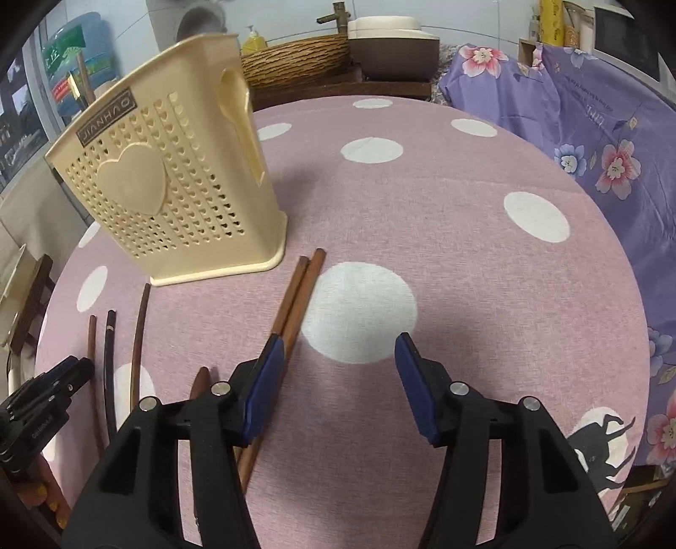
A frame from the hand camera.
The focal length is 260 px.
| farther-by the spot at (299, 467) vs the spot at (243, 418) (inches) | 1.5 |
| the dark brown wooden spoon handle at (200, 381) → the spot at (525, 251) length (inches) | 9.3 |
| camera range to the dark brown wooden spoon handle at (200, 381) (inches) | 4.9 |
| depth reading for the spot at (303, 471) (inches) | 3.9 |
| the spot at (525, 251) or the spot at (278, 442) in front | spot at (278, 442) |
